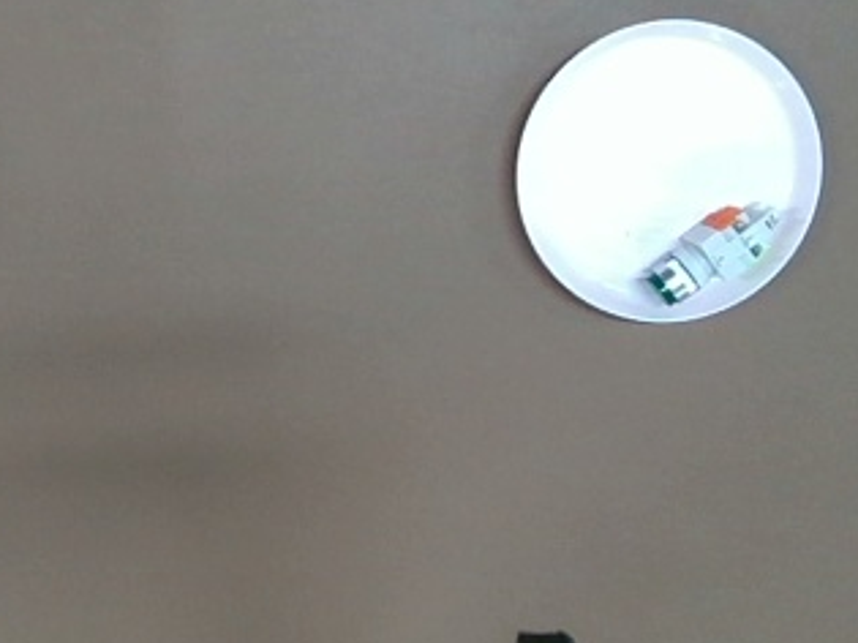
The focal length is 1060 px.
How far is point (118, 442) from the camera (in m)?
0.703
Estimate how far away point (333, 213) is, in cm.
67.4
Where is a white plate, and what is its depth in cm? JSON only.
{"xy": [671, 123], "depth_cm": 65.0}
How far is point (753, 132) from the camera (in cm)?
64.7
